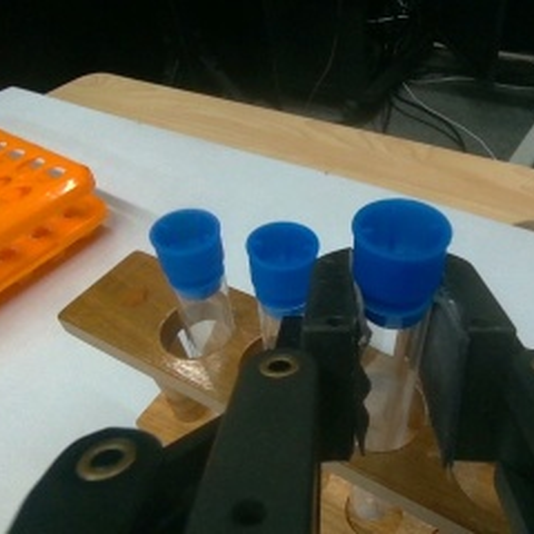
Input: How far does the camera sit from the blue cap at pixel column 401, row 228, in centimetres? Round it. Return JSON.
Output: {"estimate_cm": 8}
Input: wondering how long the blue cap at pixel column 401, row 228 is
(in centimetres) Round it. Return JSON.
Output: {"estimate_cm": 2}
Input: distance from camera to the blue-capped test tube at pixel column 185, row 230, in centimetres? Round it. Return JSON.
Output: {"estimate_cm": 12}
